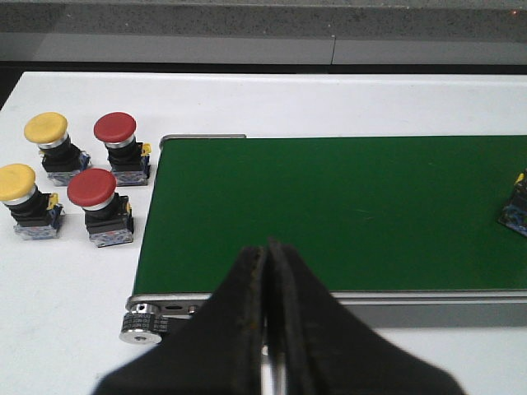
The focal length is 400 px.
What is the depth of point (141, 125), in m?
0.479
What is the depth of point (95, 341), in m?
0.324
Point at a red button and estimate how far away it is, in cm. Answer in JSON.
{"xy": [116, 127], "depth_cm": 37.2}
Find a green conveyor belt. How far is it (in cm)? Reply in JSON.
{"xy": [383, 213], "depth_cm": 32.2}
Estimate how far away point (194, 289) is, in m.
0.281
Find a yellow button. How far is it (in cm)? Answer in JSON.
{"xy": [46, 127], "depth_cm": 37.0}
